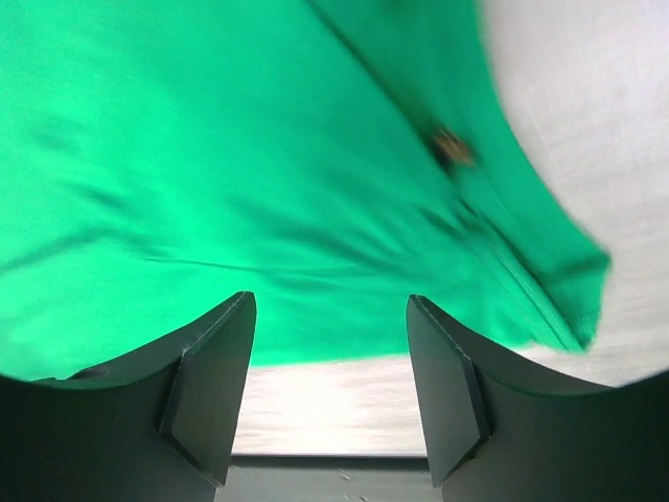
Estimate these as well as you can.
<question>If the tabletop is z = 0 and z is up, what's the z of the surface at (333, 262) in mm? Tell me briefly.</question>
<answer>It's 0mm up.</answer>
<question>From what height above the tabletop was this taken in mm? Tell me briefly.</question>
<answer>It's 166mm up.</answer>
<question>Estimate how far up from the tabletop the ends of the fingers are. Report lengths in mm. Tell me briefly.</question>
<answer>The tips are 59mm up.</answer>
